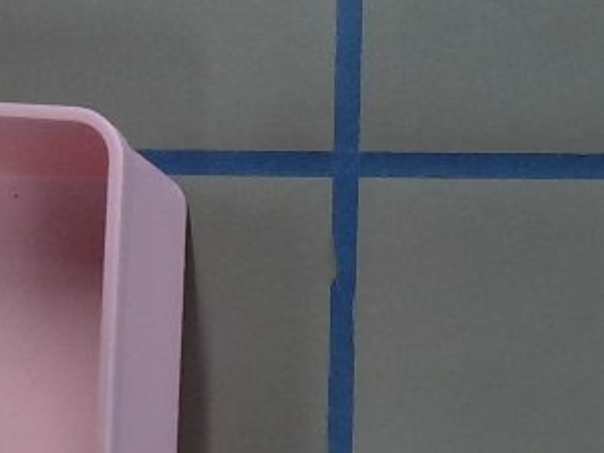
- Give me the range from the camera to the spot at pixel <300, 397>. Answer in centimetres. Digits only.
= 36.9
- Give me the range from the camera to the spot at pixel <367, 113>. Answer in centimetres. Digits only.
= 37.1
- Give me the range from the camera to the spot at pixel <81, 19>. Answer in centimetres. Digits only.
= 38.9
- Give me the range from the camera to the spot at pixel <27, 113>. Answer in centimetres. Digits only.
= 28.2
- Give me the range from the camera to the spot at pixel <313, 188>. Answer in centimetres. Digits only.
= 37.3
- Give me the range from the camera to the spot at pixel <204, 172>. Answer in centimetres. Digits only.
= 37.9
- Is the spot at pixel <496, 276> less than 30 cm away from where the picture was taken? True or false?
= false
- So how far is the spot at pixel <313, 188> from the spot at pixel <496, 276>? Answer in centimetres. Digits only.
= 8.1
